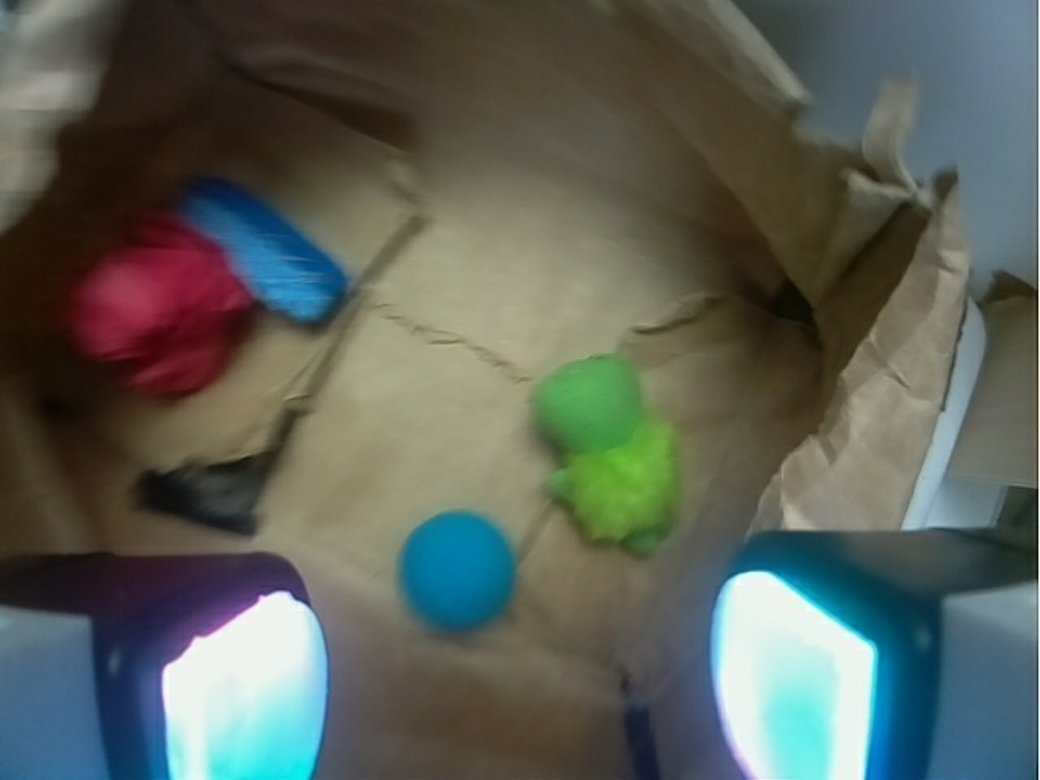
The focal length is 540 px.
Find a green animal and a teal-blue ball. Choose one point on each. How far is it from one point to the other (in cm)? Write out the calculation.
Green animal: pixel (605, 449), depth ~ 17.4 cm
Teal-blue ball: pixel (460, 569), depth ~ 17.7 cm
Difference in the image plane ~ 6.2 cm
Depth difference = 17.7 - 17.4 = 0.3 cm
Distance = sqrt(difference in the image plane**2 + depth difference**2) = sqrt(6.2**2 + 0.3**2) = 6.2 cm
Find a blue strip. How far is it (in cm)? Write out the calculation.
Pixel: (262, 267)
Edge pixels: (189, 189), (331, 311)
Span in the image = sqrt((331 - 189)**2 + (311 - 189)**2) = 187 px
Actual span ~ 6.8 cm
Distance from the camera = focal length * actual span / span in the image = 540 * 6.8 / 187 = 19.6 cm
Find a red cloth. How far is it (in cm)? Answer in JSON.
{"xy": [155, 311], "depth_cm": 16.1}
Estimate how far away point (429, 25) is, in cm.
17.9
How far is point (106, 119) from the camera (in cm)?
15.6
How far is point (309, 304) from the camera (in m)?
0.186
